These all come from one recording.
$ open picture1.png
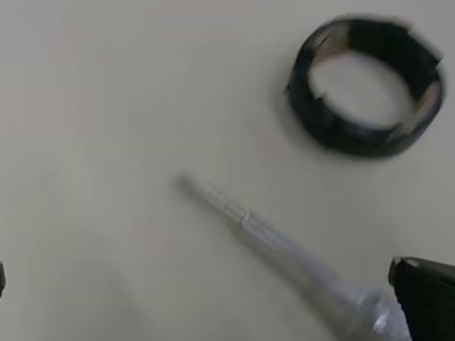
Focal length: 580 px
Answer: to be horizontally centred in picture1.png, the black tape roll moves left.
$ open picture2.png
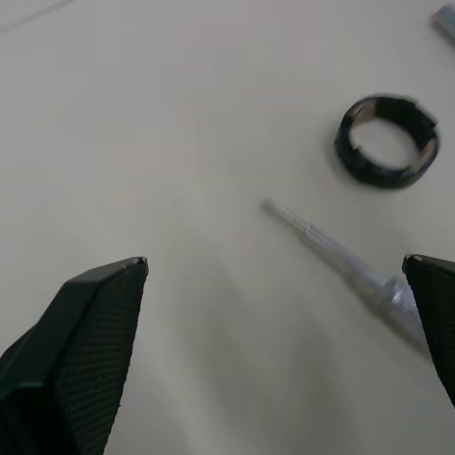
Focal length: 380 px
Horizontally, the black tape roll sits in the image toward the right.
